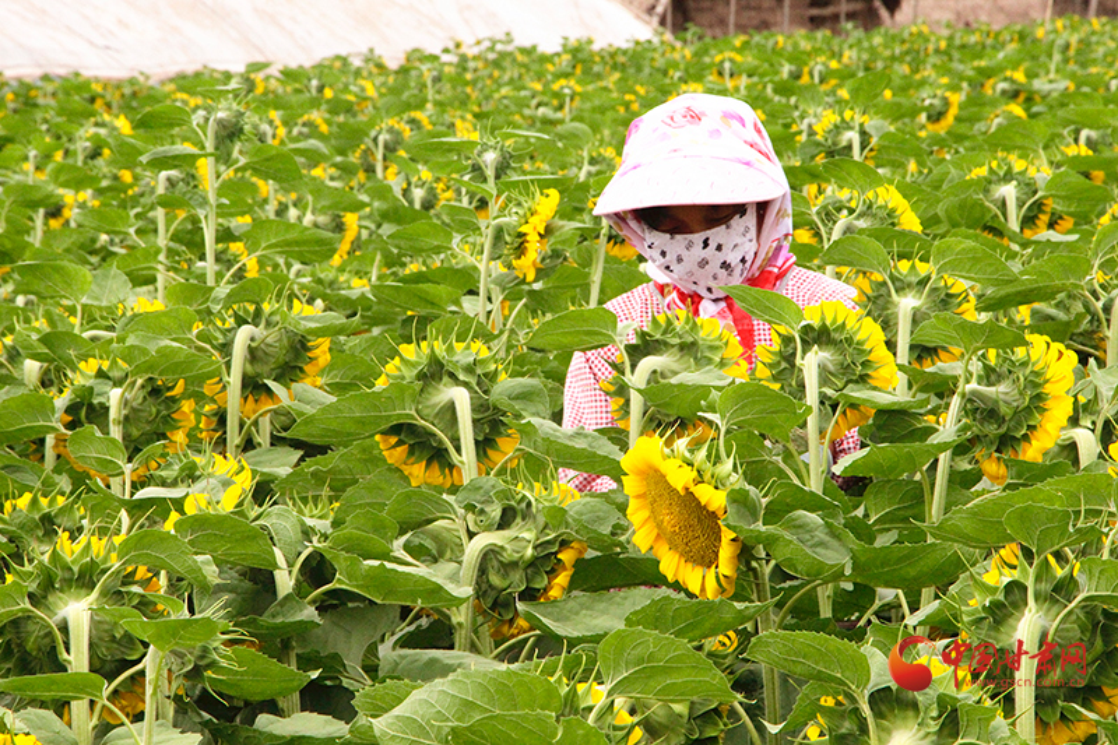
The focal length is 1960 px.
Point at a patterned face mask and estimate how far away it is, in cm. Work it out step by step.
Location: (706, 255)
Opposite edges: (653, 264), (756, 245)
Apparent span = sqrt((756 - 653)^2 + (264 - 245)^2) = 105 px
Actual span ≈ 15.3 cm
Distance from the camera = focal length * actual span / apparent span = 1960 * 15.3 / 105 = 285.6 cm
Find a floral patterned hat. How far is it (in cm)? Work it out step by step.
Location: (695, 157)
Opposite edges: (603, 190), (772, 144)
Apparent span = sqrt((772 - 603)^2 + (190 - 144)^2) = 175 px
Actual span ≈ 25.3 cm
Distance from the camera = focal length * actual span / apparent span = 1960 * 25.3 / 175 = 283.4 cm
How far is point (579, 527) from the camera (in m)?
2.223
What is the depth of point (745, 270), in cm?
287.0
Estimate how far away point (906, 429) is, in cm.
241.5
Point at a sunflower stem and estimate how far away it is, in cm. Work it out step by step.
Location: (942, 474)
Opposite edges: (920, 605), (967, 359)
Apparent span = sqrt((967 - 920)^2 + (605 - 359)^2) = 250 px
Actual span ≈ 30.1 cm
Distance from the camera = focal length * actual span / apparent span = 1960 * 30.1 / 250 = 236.0 cm
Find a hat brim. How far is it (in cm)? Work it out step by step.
Location: (691, 183)
Opposite edges: (601, 193), (786, 178)
Apparent span = sqrt((786 - 601)^2 + (193 - 178)^2) = 186 px
Actual span ≈ 26.3 cm
Distance from the camera = focal length * actual span / apparent span = 1960 * 26.3 / 186 = 277.1 cm
